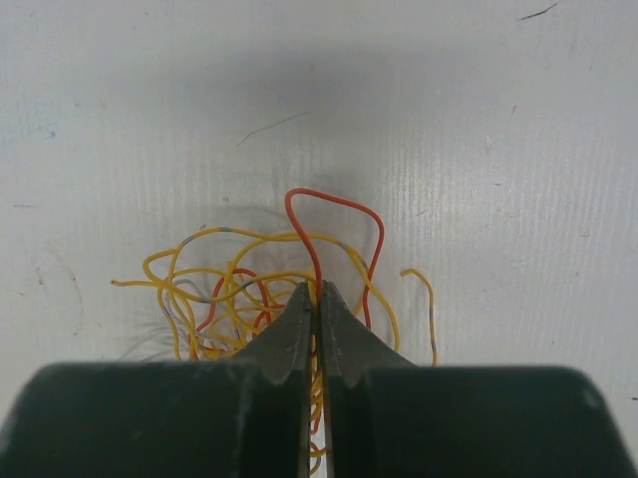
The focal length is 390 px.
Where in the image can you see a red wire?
[335,199]

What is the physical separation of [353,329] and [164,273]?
4.53 inches

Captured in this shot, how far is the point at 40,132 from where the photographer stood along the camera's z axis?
169 millimetres

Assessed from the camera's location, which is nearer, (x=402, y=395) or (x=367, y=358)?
(x=402, y=395)

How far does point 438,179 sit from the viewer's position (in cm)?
16.3

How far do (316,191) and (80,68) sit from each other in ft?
0.370

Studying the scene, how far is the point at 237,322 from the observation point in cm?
17.7

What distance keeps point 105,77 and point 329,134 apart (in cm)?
9.8

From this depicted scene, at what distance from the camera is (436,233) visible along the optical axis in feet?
0.550

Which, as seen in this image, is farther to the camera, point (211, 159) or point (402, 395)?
point (211, 159)

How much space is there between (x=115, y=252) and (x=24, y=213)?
4.5 centimetres

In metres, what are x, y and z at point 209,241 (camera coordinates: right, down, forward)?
(-0.050, -0.001, 0.175)

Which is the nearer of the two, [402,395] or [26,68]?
[402,395]

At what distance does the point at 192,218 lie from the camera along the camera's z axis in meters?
0.173

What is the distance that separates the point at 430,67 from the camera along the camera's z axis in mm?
155

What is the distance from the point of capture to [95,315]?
0.609ft

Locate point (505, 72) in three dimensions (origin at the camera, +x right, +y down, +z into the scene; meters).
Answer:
(0.074, -0.069, 0.153)

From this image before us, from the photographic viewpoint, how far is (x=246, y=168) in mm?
167
